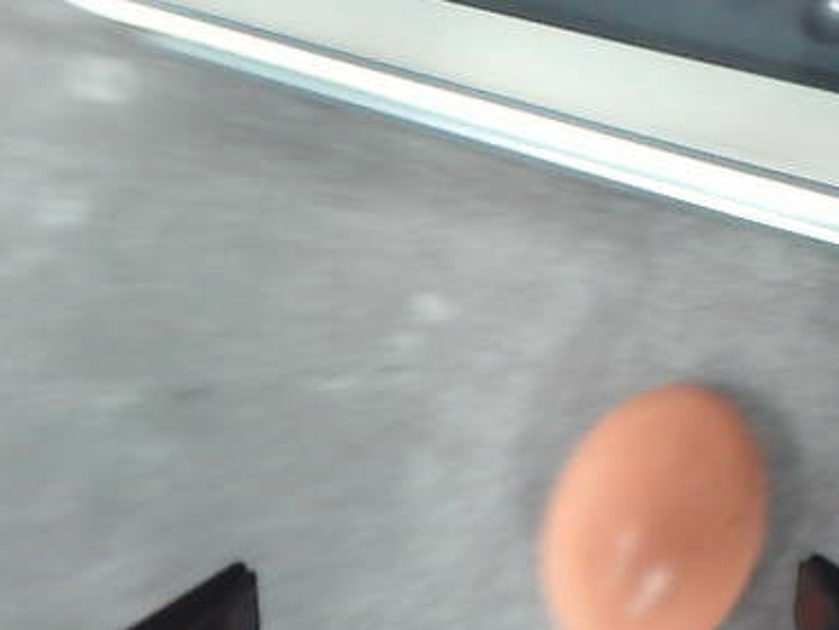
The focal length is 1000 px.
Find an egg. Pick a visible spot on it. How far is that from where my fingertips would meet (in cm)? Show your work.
Where the fingertips would meet: at (534, 591), depth ≈ 12.3 cm
Egg: at (658, 524), depth ≈ 19.0 cm
Ahead = object depth - fingertip depth = 19.0 - 12.3 = 6.7 cm
Right of the fingertips ≈ 2.4 cm
Down from the fingertips ≈ 0.3 cm
Total distance = √(ahead² + right² + down²) = √(6.7² + 2.4² + 0.3²) = 7.1 cm
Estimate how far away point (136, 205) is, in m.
0.29
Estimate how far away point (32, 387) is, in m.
0.28
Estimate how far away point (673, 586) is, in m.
0.19
